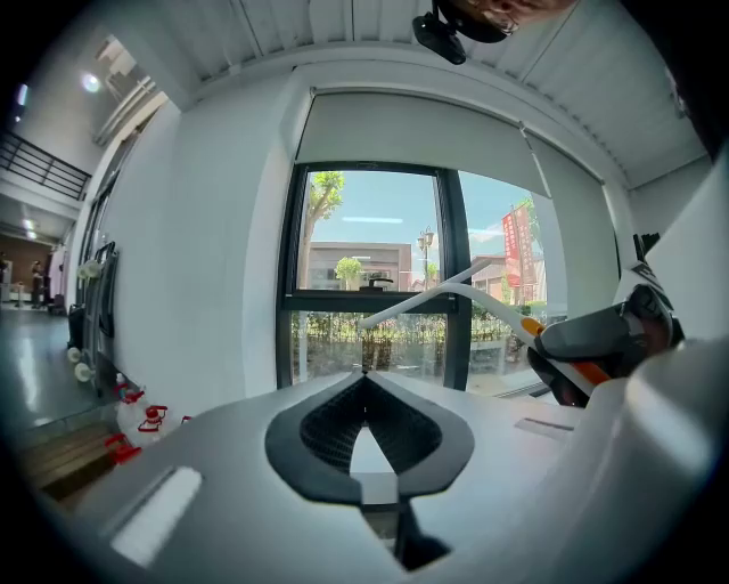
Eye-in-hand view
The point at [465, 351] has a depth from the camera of 0.729 m.
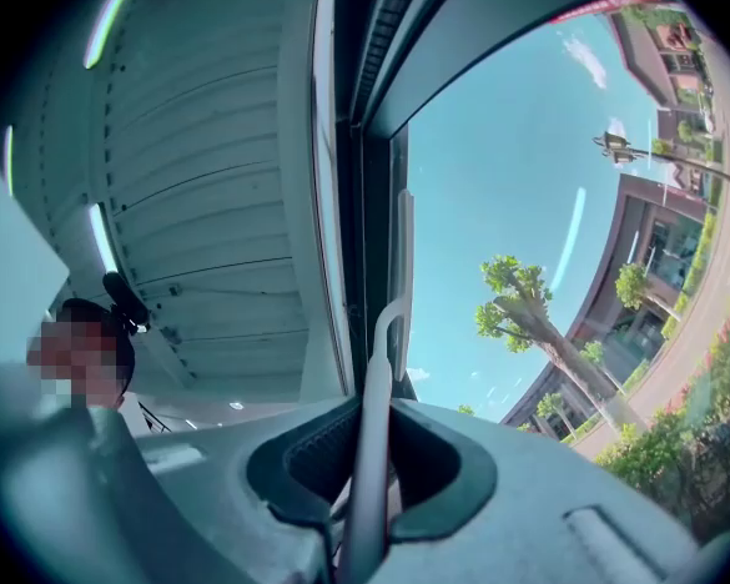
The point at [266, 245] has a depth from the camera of 1.285 m.
